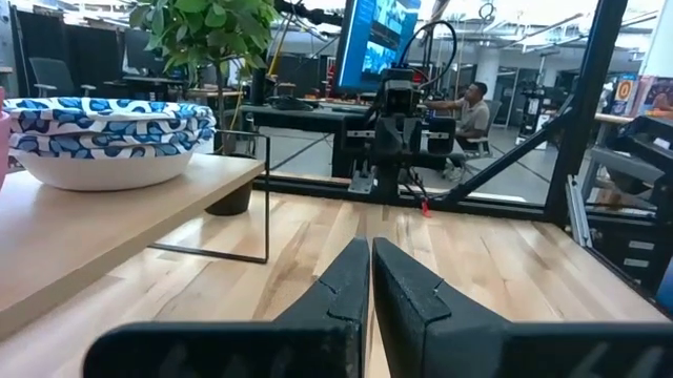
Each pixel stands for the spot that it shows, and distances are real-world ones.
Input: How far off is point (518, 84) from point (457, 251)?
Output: approximately 4.32 m
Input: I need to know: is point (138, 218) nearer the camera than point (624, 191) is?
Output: yes
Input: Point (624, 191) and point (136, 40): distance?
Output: approximately 5.66 m
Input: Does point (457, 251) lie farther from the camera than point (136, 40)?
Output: no
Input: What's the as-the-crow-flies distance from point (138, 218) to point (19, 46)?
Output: approximately 5.99 m
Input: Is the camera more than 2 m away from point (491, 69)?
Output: yes
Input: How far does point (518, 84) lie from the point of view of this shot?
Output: approximately 4.12 m
